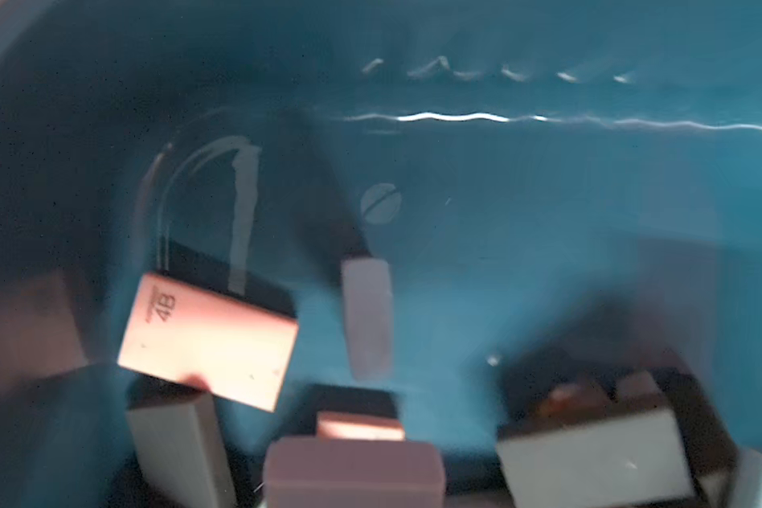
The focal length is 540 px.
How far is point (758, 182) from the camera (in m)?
0.16
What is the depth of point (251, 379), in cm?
15.1
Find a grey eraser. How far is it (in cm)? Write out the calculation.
Position in the image: (363, 273)
Endpoints: (365, 257), (372, 380)
Span in the image = √((372 - 365)² + (380 - 257)²) = 123 px
Real span ≈ 2.5 cm
Depth = focal length · real span / span in the image = 540 · 2.5 / 123 = 11.0 cm
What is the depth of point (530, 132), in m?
0.16
